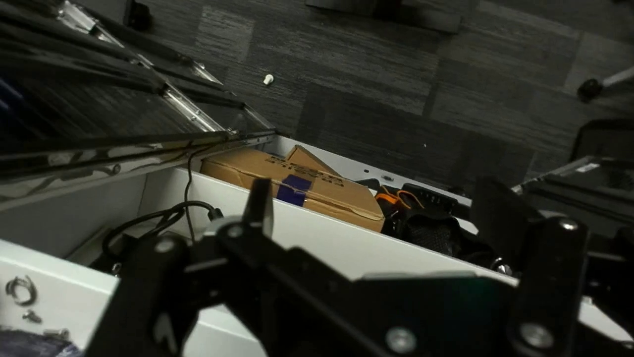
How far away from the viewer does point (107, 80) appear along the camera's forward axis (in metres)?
0.548

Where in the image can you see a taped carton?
[342, 193]

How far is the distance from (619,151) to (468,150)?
1.806 feet

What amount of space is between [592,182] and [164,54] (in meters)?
1.496

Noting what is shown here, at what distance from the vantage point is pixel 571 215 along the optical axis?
3.758 feet

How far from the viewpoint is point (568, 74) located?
165.9 cm

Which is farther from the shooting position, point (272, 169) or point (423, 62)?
point (423, 62)

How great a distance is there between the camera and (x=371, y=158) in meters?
1.704

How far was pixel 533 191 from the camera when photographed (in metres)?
1.430

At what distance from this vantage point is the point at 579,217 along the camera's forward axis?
1.116 metres

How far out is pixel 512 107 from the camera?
1.677 meters

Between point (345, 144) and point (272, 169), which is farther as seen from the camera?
point (345, 144)

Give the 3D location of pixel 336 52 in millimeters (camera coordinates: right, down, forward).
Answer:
(73, -550, 1630)

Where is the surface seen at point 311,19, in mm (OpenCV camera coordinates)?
(-38, -690, 1611)

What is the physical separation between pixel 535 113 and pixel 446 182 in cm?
51.4

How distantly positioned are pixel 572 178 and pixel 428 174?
0.563 meters

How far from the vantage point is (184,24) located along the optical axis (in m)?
1.631
